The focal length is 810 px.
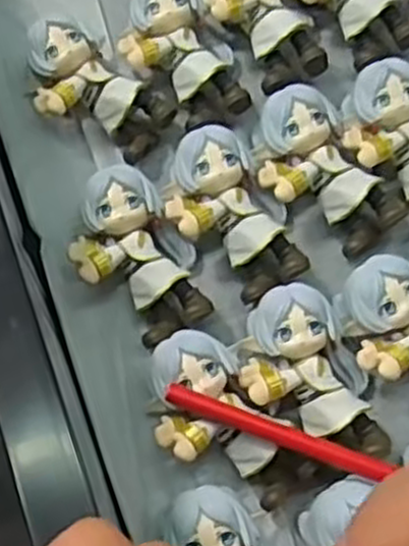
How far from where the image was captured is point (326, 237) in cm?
30.4

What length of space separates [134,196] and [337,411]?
0.320ft

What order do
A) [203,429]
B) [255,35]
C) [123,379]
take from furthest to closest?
1. [255,35]
2. [123,379]
3. [203,429]

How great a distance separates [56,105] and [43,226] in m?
0.044

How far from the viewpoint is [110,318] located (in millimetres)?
287

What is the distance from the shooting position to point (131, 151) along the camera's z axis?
0.991 feet

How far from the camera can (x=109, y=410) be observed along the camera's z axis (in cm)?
27.7

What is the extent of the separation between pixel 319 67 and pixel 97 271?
0.389 feet

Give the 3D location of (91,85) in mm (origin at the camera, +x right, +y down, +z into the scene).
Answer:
(-41, -68, 297)

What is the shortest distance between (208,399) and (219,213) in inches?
2.61

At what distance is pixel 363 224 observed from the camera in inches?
11.72

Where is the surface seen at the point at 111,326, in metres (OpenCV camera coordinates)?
(-0.033, 0.019, 0.286)

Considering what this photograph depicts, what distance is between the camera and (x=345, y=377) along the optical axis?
27.9 cm

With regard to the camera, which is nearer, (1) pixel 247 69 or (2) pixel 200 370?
(2) pixel 200 370

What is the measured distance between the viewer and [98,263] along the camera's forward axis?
27.0 cm

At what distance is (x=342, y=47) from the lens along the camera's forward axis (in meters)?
0.329

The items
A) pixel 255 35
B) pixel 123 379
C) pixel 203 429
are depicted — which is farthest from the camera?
pixel 255 35

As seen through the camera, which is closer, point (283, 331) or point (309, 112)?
point (283, 331)

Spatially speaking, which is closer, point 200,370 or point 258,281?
point 200,370

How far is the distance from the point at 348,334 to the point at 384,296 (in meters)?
0.020

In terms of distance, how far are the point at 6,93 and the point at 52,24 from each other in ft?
0.109

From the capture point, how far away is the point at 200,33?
32.5 centimetres

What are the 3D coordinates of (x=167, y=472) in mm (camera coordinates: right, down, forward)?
(-12, 67, 268)
